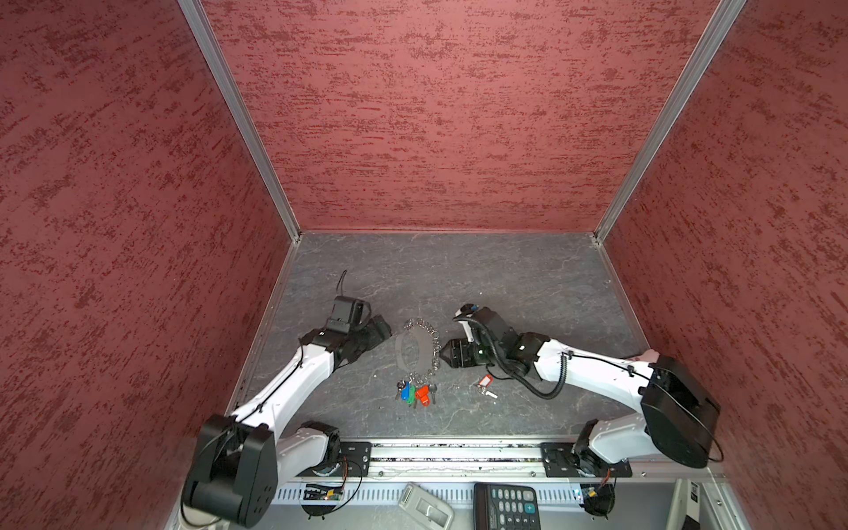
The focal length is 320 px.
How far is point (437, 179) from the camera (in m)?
1.079
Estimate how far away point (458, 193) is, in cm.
112.9
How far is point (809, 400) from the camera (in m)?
0.574
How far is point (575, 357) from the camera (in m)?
0.545
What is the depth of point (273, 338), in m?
0.968
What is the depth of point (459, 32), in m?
0.758
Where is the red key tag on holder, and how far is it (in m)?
(422, 393), 0.854 m
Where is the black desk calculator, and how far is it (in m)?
(496, 506), 0.676 m
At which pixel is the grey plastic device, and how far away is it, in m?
(431, 510), 0.681 m
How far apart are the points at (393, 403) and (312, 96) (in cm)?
85.4
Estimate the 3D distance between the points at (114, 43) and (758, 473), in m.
1.491
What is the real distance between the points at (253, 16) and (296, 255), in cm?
70.0
